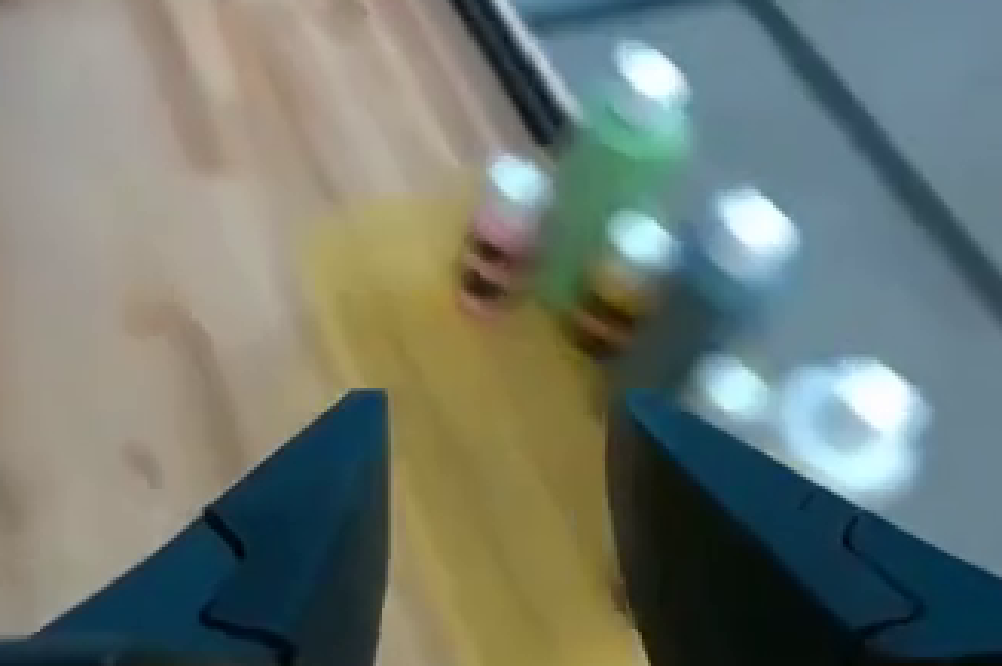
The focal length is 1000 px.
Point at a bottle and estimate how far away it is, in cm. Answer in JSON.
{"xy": [624, 157], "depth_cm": 45.0}
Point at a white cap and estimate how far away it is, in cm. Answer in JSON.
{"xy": [652, 99], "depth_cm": 43.4}
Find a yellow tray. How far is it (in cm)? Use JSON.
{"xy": [496, 389], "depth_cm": 52.6}
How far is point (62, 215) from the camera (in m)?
0.555
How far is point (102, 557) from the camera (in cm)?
45.2
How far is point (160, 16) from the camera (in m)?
0.653
